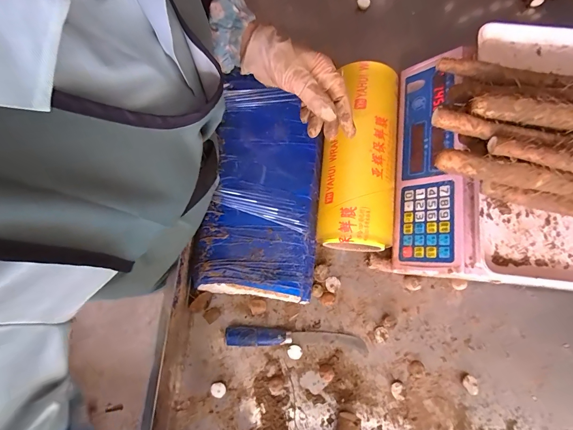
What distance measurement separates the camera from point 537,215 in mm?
388

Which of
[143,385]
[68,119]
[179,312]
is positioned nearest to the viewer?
[68,119]

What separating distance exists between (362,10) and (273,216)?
1.414ft

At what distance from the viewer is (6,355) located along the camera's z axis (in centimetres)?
17.6

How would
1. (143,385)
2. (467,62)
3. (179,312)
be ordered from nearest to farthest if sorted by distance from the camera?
(467,62) < (179,312) < (143,385)

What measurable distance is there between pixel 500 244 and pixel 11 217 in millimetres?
446

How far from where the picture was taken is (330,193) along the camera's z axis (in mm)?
443

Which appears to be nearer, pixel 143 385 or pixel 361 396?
pixel 361 396

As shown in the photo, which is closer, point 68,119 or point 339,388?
point 68,119

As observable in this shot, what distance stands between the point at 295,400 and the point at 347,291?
0.559 ft

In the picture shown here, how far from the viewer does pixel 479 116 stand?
0.357 m

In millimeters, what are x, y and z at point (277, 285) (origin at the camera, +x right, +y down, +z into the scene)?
(-12, 96, 443)

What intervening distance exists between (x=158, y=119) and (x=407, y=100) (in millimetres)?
434

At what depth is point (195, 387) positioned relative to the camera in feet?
1.537

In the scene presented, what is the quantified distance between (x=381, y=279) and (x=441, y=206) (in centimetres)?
14.1

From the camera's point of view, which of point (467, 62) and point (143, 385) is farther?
point (143, 385)

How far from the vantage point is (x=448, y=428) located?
449 millimetres

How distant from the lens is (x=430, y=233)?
0.447 m

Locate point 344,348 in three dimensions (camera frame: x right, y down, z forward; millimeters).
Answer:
(85, 195, 473)

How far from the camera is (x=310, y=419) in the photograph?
454mm

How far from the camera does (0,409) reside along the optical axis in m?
0.182

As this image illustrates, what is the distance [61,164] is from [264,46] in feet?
0.869

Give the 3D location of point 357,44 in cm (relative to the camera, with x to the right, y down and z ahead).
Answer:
(13.6, -32.6, 61.8)
